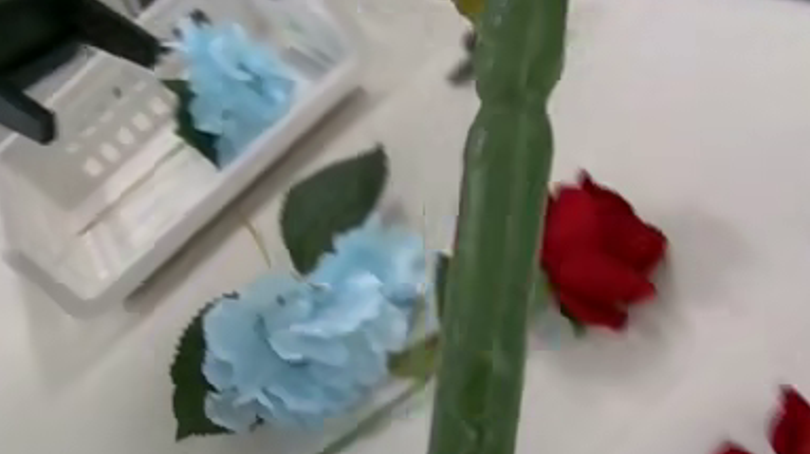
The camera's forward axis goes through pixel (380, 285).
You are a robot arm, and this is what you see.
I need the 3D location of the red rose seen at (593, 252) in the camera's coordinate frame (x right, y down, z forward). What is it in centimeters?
(10.9, -1.7, 42.8)

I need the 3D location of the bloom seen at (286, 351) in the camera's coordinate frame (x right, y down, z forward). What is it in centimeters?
(-5.9, 4.1, 52.1)

